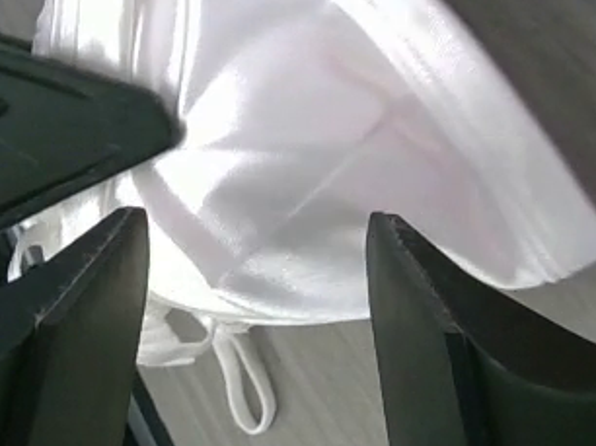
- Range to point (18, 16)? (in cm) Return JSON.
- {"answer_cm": 37.0}
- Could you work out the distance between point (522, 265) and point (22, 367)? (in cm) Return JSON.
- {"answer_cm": 11.4}
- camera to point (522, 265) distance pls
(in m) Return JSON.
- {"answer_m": 0.163}
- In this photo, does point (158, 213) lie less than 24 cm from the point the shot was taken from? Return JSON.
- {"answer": true}
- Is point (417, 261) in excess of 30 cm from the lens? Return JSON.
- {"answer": false}
